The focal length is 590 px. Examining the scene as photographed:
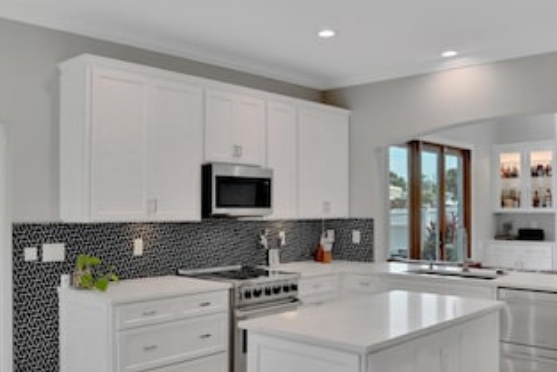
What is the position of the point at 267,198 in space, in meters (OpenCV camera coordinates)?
(-0.11, 0.11, 5.11)

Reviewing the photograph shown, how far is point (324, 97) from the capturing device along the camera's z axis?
252 inches

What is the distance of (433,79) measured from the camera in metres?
5.65

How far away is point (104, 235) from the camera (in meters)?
4.15

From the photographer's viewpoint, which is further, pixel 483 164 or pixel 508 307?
pixel 483 164

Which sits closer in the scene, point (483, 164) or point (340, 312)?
point (340, 312)

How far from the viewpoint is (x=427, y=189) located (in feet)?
23.3

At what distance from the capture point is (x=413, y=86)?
5.76 metres

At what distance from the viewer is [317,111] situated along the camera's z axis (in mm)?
5795

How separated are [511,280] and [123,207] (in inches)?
119

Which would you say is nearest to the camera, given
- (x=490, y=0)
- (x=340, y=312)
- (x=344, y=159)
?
(x=340, y=312)

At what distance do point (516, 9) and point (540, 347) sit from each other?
2366mm

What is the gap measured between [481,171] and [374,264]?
3.34 metres

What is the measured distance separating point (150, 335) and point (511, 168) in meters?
6.60

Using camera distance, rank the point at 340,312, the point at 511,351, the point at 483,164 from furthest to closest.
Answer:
the point at 483,164, the point at 511,351, the point at 340,312

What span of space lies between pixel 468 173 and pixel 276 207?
153 inches

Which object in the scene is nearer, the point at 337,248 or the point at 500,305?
the point at 500,305

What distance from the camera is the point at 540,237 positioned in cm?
861

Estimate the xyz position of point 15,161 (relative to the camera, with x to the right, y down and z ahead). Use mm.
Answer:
(-1713, -167, 3605)

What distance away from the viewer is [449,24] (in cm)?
444

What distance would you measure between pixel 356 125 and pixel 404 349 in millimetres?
3675

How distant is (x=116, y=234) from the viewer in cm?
424

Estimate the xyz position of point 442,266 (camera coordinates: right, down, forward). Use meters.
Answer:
(1.43, 0.73, 5.66)
